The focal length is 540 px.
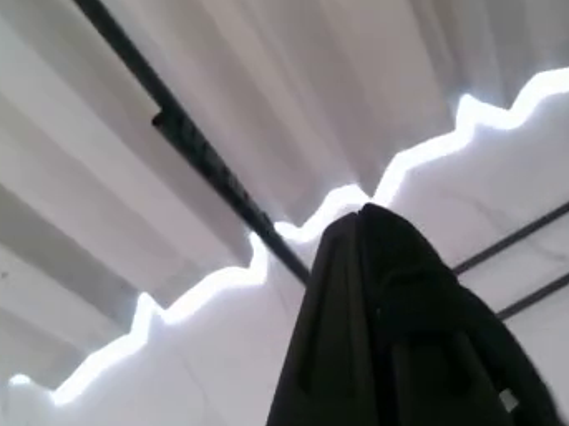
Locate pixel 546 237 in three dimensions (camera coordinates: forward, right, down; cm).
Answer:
(111.9, 56.2, 5.3)

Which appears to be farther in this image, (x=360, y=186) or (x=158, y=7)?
(x=360, y=186)

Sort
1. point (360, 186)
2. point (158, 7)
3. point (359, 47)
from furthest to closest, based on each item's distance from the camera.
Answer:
point (360, 186), point (359, 47), point (158, 7)

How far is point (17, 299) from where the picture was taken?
128.1 centimetres

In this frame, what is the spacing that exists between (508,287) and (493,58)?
52.0 centimetres

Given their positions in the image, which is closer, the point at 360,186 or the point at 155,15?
the point at 155,15

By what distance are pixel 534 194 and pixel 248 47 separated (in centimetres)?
70.3

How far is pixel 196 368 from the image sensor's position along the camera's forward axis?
1314 millimetres

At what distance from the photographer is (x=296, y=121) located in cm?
122.3

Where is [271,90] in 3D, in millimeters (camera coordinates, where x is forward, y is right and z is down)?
(1163, -25, -258)

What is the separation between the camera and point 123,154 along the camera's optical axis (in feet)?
3.692

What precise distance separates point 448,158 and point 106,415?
1069 mm

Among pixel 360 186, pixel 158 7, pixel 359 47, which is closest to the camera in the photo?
pixel 158 7

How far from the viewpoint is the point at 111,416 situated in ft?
4.382

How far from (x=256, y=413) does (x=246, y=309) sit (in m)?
0.265

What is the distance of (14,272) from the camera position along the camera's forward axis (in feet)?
4.038

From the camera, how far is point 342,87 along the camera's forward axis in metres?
1.194

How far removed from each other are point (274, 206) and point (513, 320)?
24.25 inches

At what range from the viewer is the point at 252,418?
118.5 centimetres

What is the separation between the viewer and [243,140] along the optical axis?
1211 millimetres

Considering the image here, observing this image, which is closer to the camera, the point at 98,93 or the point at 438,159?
the point at 98,93

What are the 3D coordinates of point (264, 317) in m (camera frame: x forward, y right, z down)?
(1.316, -0.046, 0.257)

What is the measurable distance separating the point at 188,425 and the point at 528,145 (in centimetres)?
103.8
